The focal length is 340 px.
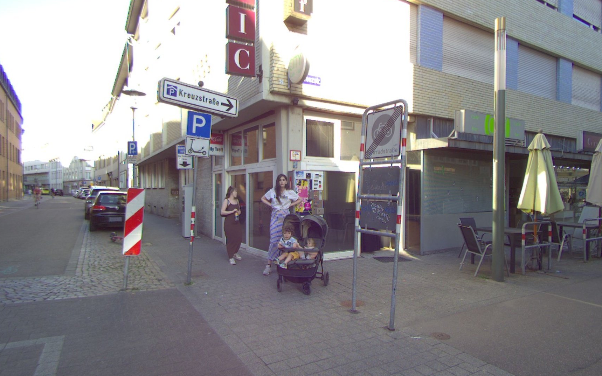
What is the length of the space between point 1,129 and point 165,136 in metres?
37.3

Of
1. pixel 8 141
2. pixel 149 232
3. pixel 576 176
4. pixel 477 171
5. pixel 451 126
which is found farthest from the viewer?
pixel 8 141

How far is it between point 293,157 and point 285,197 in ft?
3.09

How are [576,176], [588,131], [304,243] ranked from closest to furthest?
[304,243], [588,131], [576,176]

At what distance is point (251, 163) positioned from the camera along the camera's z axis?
8043mm

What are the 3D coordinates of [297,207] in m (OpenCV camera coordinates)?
(-0.08, 0.35, 6.58)

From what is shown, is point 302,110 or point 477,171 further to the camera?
point 477,171

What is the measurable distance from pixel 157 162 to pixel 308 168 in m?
15.3

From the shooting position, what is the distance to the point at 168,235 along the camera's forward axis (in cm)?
1094

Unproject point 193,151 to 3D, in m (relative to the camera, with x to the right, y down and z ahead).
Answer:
(-1.83, -0.59, 5.80)

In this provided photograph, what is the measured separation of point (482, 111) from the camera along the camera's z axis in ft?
31.8

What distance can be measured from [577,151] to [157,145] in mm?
15839

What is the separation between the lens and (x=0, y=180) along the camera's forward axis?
37409 mm

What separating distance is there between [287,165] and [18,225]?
11.9 meters

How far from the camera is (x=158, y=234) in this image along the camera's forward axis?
37.4ft

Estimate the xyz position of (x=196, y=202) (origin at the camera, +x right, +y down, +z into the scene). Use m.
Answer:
(-3.66, 0.49, 11.93)

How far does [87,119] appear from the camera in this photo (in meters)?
75.9

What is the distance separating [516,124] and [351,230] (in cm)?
711

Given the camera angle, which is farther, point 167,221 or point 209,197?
point 167,221

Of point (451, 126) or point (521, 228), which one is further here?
point (451, 126)

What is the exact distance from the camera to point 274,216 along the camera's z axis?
6.23 m

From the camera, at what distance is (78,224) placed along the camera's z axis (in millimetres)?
13648

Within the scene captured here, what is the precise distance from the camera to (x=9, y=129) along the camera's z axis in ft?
144
